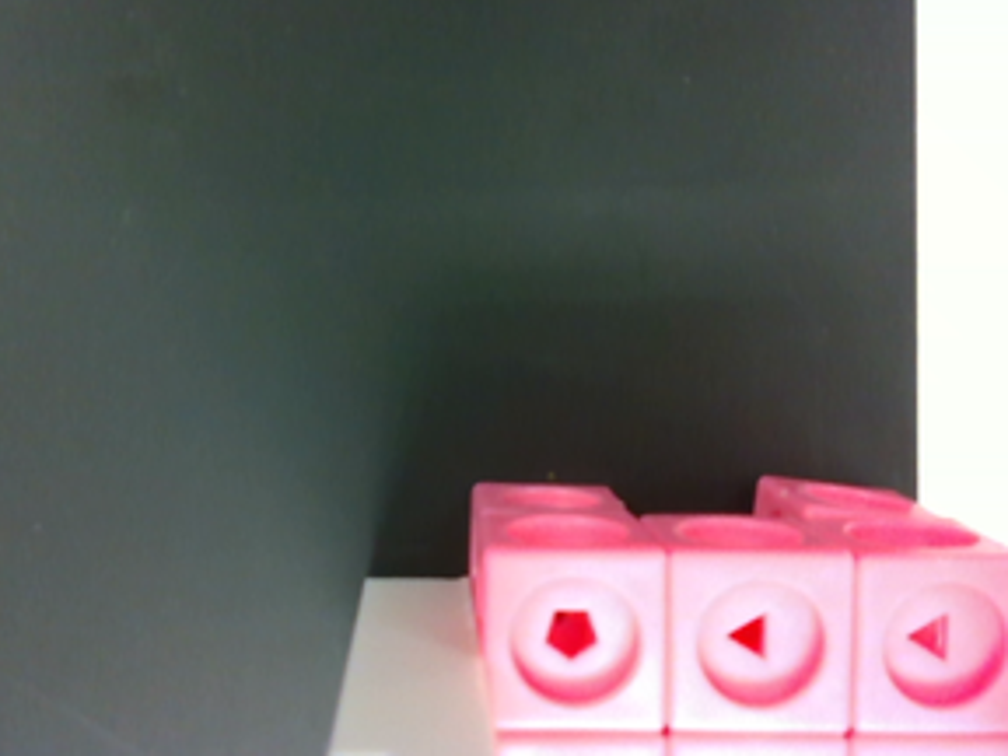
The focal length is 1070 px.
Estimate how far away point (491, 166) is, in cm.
15.2
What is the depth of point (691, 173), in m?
0.153
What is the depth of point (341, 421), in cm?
15.2
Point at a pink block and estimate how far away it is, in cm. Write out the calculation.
Position in the image: (761, 593)
Opposite edges: (670, 624), (848, 624)
Size in the image = 848 - 670 = 178 px
Actual size ≈ 1.9 cm
Depth = focal length * actual size / size in the image = 1070 * 1.9 / 178 = 11.4 cm
